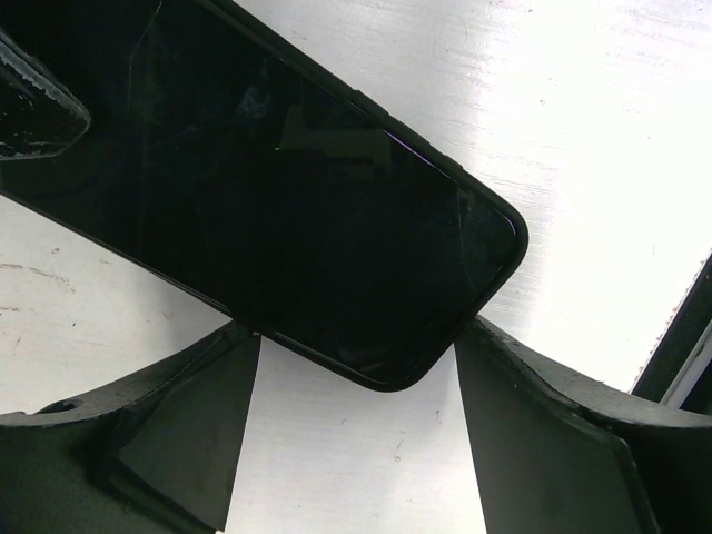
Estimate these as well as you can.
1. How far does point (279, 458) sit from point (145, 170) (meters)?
0.118
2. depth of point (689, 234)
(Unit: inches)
4.7
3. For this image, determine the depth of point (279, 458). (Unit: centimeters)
16.9
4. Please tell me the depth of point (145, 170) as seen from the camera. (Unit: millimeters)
108
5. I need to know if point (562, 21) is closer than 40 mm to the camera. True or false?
false
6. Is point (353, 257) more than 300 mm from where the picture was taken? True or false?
false
